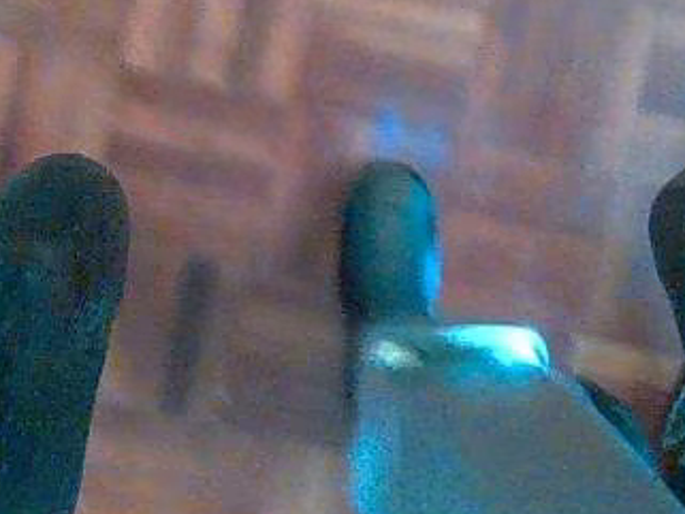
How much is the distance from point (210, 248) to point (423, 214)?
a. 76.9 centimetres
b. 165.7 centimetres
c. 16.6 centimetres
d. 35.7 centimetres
c
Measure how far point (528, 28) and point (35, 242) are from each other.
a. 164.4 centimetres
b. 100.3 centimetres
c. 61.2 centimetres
c
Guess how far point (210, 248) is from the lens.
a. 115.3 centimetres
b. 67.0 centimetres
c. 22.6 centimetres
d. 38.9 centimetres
b
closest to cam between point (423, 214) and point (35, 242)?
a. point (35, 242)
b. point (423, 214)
a
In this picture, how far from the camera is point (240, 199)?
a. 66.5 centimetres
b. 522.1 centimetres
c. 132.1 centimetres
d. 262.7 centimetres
a
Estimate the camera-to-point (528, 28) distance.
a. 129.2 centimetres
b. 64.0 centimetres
b
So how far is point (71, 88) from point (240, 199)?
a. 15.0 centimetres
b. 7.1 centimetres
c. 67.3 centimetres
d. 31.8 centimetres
a
